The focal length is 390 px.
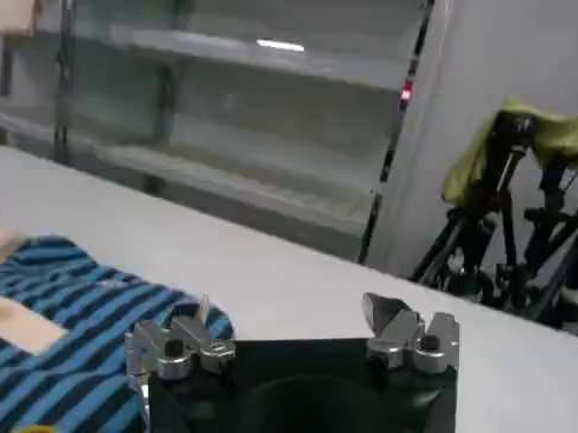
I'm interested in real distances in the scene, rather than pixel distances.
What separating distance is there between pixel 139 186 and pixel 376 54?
1.009m

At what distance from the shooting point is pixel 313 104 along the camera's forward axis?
4.404ft

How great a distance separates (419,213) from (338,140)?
15.22 inches

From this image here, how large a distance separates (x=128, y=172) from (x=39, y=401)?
1.352 meters

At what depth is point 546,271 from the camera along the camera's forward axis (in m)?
1.008

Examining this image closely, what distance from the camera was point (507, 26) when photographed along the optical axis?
125.8cm

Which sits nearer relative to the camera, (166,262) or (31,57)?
(166,262)

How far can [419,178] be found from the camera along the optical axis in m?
1.366

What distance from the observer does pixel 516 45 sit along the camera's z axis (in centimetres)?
126.1

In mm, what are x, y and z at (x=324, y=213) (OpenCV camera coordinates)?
(89, -7, 996)

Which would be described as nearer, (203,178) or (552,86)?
(203,178)

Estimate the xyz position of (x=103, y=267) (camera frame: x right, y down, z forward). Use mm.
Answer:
(-181, 50, 373)

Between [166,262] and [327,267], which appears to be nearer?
[166,262]

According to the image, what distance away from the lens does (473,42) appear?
4.229 feet

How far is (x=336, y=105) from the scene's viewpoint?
4.321 ft

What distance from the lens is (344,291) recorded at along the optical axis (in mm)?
456

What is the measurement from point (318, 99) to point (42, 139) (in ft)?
3.109
